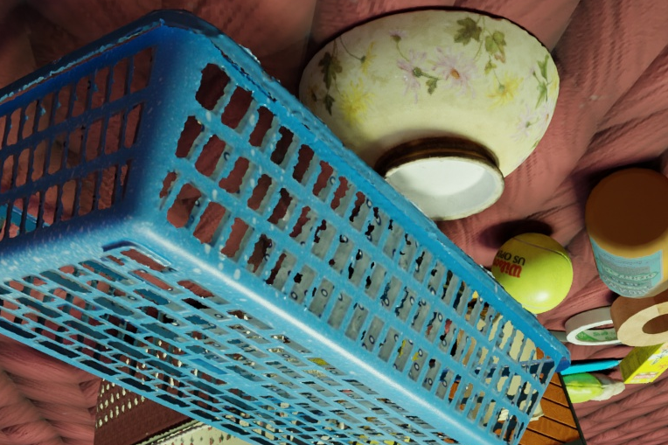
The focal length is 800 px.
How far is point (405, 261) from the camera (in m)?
0.599
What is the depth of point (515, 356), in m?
0.736
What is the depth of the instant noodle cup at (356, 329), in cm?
71.1
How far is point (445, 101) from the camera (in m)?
0.410
